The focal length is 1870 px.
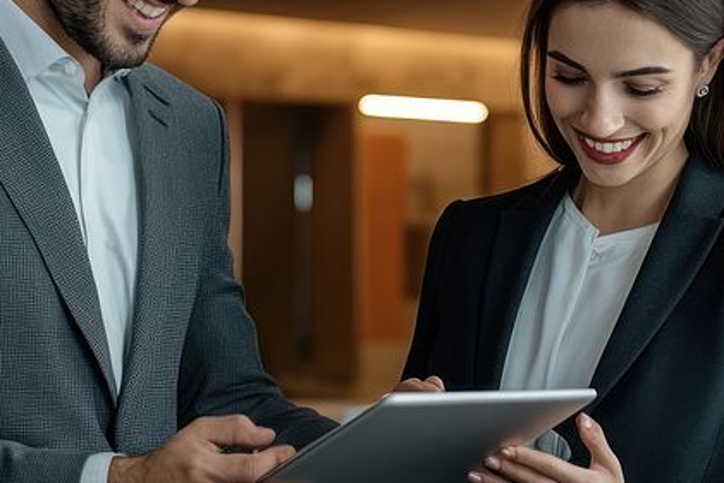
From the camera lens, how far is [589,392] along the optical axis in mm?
1812

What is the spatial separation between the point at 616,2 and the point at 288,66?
8.50 meters

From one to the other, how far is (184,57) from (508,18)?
71.3 inches

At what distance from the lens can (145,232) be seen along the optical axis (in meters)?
2.08

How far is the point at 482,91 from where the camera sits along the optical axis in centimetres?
1153

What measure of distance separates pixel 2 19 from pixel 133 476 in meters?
0.60

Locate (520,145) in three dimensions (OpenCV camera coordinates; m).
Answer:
(0.94, -0.57, 11.15)

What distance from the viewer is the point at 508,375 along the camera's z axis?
2.37m

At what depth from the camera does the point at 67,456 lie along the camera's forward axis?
178 cm

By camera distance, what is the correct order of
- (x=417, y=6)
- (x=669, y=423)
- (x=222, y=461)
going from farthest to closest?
(x=417, y=6), (x=669, y=423), (x=222, y=461)

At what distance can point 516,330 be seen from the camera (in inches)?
94.9

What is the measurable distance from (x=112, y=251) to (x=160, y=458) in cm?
41

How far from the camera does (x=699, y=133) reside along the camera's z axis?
2.46m

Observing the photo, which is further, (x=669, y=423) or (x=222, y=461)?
(x=669, y=423)

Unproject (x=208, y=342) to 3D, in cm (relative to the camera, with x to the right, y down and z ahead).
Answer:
(-19, 12, 227)

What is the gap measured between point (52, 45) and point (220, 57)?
8470 millimetres

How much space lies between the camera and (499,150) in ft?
37.7

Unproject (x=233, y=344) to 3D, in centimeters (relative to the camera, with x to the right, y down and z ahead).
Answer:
(-16, 13, 228)

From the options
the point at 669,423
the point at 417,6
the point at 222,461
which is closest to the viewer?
the point at 222,461

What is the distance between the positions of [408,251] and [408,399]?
31.0 feet

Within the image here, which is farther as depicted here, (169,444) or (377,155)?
(377,155)

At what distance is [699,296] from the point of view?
224 centimetres

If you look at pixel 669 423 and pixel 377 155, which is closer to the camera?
pixel 669 423
